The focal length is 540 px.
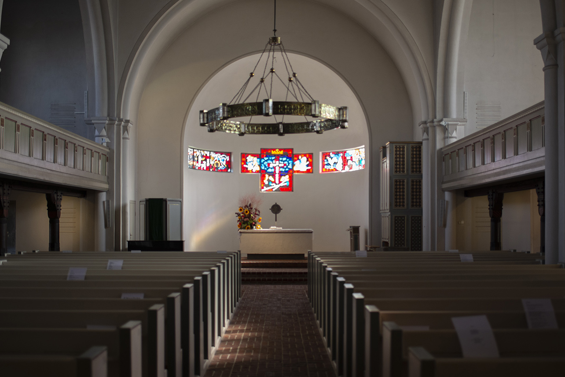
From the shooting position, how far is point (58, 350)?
102 inches

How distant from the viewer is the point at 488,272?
5.56 m

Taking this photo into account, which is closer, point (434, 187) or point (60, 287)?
point (60, 287)

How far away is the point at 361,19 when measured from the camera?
15032mm

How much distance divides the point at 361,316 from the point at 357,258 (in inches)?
175

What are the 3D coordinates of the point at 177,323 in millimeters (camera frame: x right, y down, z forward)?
(-695, 888, 3624)

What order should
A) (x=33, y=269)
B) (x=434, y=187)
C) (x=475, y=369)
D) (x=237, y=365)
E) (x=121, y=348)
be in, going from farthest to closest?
(x=434, y=187)
(x=33, y=269)
(x=237, y=365)
(x=121, y=348)
(x=475, y=369)

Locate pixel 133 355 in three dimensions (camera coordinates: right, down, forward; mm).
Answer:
(-665, 745, 2464)

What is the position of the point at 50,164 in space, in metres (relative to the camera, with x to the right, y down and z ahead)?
(-4.35, -0.45, 10.31)

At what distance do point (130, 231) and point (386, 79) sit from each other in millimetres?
8341

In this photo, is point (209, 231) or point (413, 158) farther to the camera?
point (209, 231)

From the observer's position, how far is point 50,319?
10.5ft

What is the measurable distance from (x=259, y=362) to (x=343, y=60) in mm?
11835

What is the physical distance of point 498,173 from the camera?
31.9 ft

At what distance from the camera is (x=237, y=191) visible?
19251mm

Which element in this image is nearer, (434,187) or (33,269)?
(33,269)

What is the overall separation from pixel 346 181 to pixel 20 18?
1099 centimetres

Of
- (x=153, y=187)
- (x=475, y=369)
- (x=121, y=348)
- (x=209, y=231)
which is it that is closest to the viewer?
(x=475, y=369)

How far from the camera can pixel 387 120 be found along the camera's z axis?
51.1 feet

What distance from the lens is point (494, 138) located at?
994 cm

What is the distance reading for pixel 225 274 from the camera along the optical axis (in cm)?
708

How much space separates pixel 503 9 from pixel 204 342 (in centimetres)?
1273

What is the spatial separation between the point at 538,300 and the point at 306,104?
7841 mm
